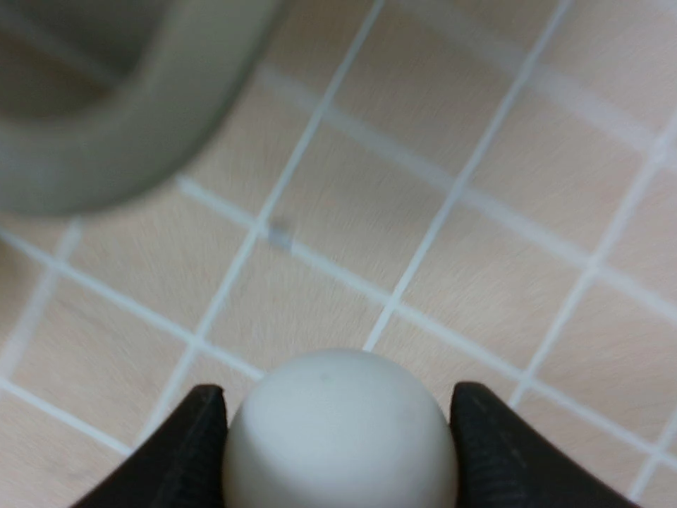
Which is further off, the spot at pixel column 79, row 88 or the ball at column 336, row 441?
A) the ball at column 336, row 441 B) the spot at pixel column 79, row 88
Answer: B
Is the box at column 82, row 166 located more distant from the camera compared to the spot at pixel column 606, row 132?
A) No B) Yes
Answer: A
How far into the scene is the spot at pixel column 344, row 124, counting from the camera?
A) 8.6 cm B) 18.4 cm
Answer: B
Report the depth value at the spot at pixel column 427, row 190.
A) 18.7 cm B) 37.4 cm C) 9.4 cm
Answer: A
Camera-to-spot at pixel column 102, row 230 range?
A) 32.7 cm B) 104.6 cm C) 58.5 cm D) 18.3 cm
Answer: D
